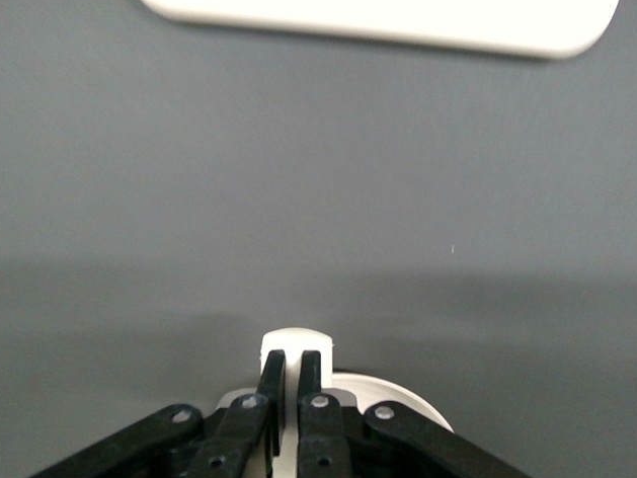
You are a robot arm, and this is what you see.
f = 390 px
**Is the bun @ (x=297, y=344) farther from the camera than the surface at (x=58, y=296), or is it the other way around?**
the surface at (x=58, y=296)

**camera to the surface at (x=440, y=107) distance pls**
approximately 10.3 inches

**Which one's further back, the surface at (x=17, y=23) or the surface at (x=244, y=418)?**
the surface at (x=17, y=23)

